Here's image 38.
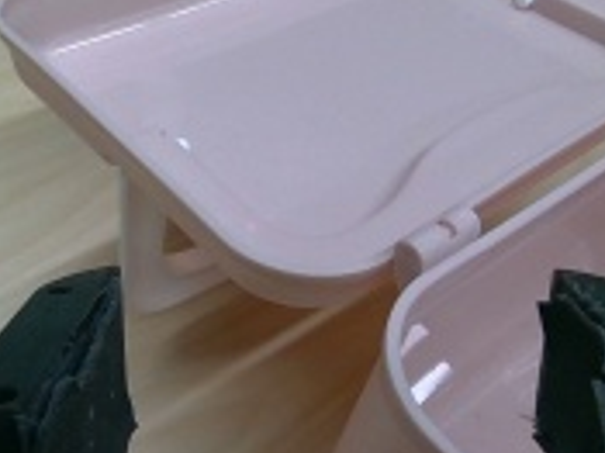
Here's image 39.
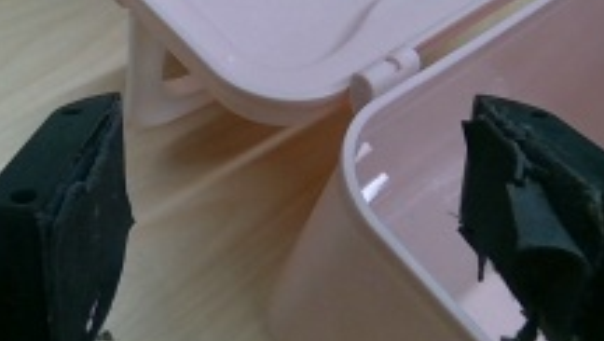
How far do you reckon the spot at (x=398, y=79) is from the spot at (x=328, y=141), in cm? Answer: 12.9 cm
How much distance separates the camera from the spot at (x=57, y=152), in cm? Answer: 7.9 cm
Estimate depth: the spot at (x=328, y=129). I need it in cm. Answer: 31.4 cm
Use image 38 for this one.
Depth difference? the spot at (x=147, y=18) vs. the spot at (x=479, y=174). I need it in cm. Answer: 5.4 cm
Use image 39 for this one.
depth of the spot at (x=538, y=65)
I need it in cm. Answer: 25.0 cm
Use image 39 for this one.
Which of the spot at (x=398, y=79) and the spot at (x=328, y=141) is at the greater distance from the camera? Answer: the spot at (x=328, y=141)
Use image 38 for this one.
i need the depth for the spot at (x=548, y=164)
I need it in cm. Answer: 21.8 cm
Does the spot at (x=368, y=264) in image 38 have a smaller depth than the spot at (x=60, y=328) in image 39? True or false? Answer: false
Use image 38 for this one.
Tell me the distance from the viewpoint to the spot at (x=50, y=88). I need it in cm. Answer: 22.1 cm
